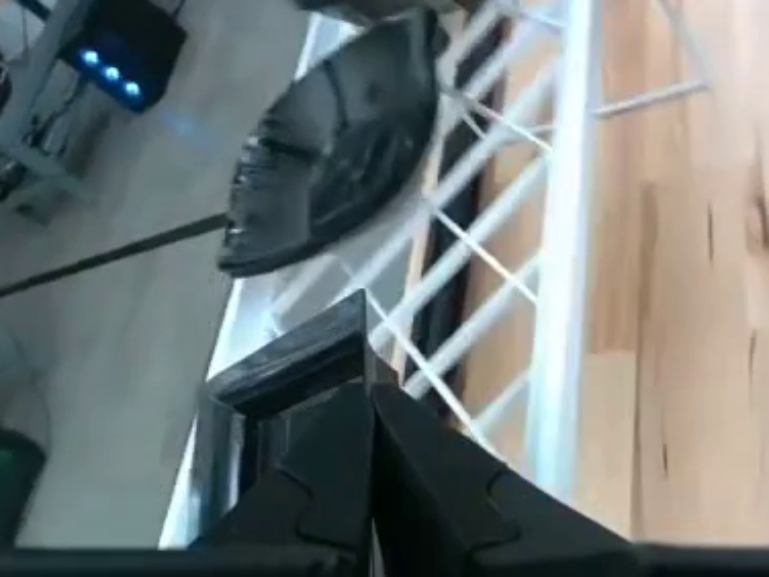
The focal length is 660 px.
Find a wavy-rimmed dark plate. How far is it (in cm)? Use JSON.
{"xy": [338, 144], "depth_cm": 22.3}
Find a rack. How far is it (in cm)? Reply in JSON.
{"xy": [551, 195], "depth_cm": 18.8}
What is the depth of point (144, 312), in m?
2.368
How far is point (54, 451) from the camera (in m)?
2.361
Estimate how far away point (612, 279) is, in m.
0.323
